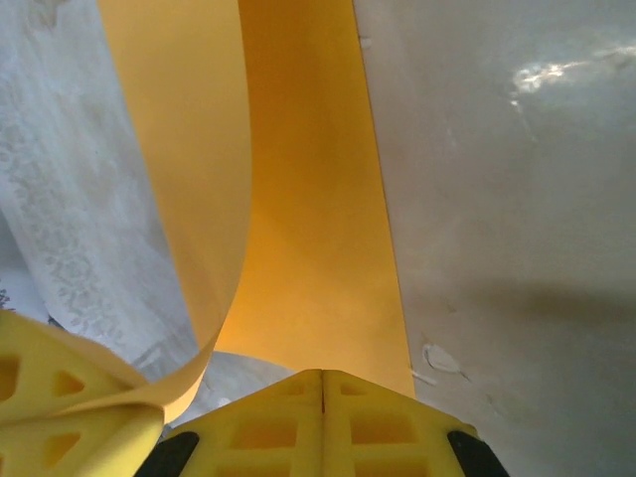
Which is more close to camera, the sheet at column 308, row 199 or the point at column 65, row 247?
Answer:
the sheet at column 308, row 199
The point at column 510, row 321 nearer to the lens than the point at column 437, row 397? True or false?
Answer:
true
The point at column 311, row 435 is less than 0.084 m from camera, true? True or false?
Answer:
true
